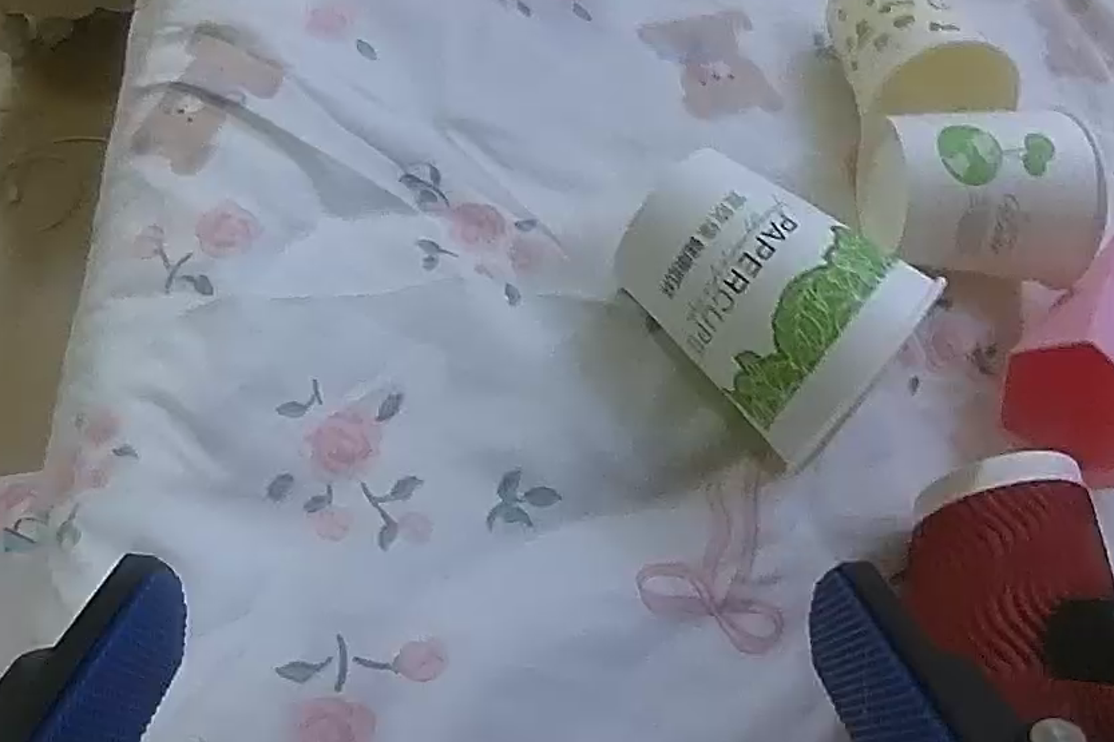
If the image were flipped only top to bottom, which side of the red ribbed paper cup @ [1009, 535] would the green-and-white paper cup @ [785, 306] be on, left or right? Left.
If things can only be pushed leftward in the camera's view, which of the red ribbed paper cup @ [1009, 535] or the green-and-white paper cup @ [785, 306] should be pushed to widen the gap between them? The green-and-white paper cup.
